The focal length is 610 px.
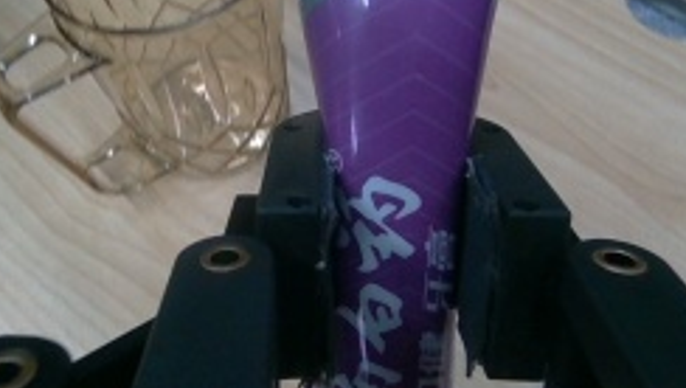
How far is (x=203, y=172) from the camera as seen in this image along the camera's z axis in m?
0.256

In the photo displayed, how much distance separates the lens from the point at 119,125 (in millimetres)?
271

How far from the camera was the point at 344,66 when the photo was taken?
0.267ft

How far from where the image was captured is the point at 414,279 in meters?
0.088

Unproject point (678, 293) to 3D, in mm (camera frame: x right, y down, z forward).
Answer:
(35, 10, 67)

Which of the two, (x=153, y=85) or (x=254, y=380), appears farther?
(x=153, y=85)

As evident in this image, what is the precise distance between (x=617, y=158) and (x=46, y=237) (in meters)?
0.243

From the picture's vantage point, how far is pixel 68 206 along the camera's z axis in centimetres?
25.6

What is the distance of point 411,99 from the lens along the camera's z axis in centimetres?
8.1

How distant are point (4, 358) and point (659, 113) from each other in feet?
0.926

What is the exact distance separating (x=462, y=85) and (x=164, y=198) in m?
0.199

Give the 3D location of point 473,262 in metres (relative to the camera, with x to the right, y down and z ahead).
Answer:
(0.018, 0.009, 0.085)

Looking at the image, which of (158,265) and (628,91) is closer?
(158,265)

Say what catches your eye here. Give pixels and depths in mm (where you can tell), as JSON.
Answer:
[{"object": "purple-and-white toothpaste tube", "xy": [392, 37], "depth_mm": 79}, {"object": "mug", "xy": [156, 29]}]

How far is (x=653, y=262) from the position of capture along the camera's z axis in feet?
0.235

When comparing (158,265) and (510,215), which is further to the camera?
(158,265)

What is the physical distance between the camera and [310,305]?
79 millimetres

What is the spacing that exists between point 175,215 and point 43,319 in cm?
6.3
